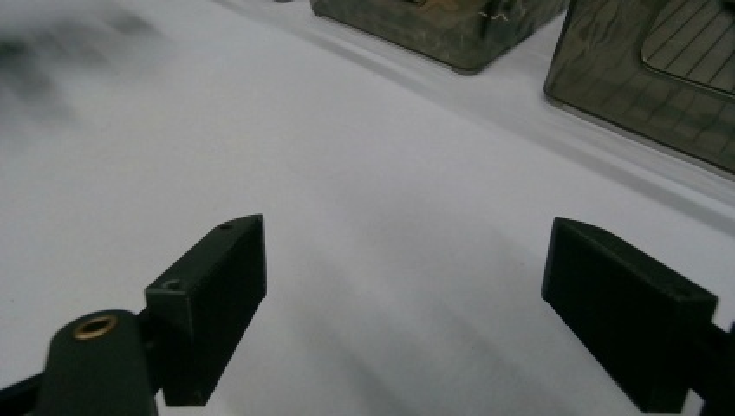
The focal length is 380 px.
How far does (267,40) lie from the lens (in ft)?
0.87

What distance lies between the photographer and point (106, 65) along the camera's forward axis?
0.27 m

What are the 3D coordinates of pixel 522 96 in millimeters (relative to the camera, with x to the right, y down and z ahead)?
(83, -60, 201)

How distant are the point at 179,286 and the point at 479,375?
0.301 feet

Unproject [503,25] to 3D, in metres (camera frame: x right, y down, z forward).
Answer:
(0.075, -0.101, 0.207)

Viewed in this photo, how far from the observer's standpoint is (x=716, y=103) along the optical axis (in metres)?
0.14

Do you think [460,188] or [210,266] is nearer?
[210,266]

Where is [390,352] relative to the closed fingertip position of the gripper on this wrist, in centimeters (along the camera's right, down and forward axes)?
(-0.1, 4.0, 0.9)

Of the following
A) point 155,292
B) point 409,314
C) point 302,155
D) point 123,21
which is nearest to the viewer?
point 155,292

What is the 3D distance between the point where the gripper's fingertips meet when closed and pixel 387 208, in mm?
47

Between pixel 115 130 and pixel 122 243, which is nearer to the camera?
pixel 122 243

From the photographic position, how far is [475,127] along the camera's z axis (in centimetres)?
18.8

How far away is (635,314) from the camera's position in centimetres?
6.9

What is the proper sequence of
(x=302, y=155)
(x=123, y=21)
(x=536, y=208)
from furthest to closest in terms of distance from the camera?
(x=123, y=21)
(x=302, y=155)
(x=536, y=208)

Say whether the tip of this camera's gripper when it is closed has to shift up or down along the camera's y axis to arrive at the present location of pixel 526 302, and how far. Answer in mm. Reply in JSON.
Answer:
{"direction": "down", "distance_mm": 26}

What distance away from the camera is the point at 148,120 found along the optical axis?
21.6cm

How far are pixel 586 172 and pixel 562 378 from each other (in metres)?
0.09

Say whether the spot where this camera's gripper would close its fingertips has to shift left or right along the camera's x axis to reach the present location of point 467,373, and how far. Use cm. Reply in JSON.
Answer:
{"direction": "right", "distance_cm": 2.2}

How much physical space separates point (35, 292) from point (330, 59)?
0.19m

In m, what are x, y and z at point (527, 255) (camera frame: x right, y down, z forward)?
(0.060, 0.018, 0.140)

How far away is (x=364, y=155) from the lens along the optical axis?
182 mm

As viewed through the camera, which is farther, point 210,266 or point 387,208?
point 387,208

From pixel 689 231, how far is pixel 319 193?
0.479 feet

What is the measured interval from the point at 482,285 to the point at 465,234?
0.073ft

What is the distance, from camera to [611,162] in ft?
0.55

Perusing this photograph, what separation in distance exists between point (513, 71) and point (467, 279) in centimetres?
14.0

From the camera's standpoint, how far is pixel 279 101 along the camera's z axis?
0.22m
